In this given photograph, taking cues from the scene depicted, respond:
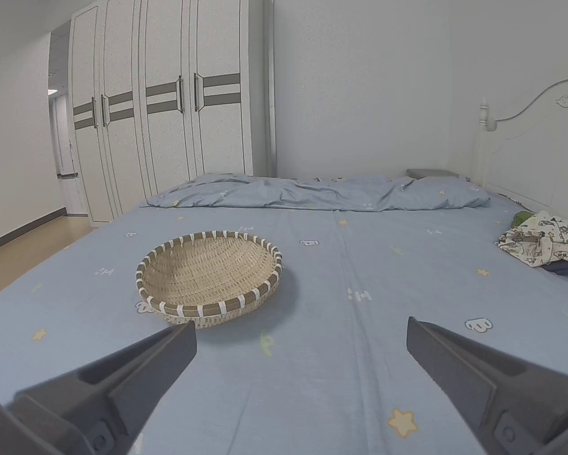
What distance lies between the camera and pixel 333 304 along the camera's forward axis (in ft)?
1.340

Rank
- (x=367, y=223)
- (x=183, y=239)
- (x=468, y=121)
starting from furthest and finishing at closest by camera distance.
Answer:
(x=468, y=121)
(x=367, y=223)
(x=183, y=239)

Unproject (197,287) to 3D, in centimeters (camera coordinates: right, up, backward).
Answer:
(-18.0, -12.4, -46.6)

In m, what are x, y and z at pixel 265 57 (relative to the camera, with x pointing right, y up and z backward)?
(-0.165, 1.317, -1.549)

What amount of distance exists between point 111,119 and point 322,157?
166.2 centimetres

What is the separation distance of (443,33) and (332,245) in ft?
7.021

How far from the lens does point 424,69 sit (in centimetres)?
144.8

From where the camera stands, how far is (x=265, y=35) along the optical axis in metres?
1.476

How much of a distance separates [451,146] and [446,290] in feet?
6.068

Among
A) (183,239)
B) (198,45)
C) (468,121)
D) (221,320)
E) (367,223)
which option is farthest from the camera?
(468,121)

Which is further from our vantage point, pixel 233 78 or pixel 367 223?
pixel 233 78

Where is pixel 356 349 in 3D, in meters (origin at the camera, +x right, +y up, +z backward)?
(0.105, -0.182, -0.315)

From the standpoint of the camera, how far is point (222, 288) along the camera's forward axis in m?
0.466

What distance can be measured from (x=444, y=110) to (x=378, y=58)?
721 mm

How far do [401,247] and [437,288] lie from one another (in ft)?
0.616

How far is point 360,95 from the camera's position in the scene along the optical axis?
1.616 m

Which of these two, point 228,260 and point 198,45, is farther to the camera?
point 198,45

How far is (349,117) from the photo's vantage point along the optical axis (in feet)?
5.560

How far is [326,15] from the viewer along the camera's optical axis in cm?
137.9

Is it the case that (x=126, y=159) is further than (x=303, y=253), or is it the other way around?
(x=126, y=159)

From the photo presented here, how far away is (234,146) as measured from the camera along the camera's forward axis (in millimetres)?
1392

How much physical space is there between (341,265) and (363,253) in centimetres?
8.8

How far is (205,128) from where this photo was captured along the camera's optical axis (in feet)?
4.451
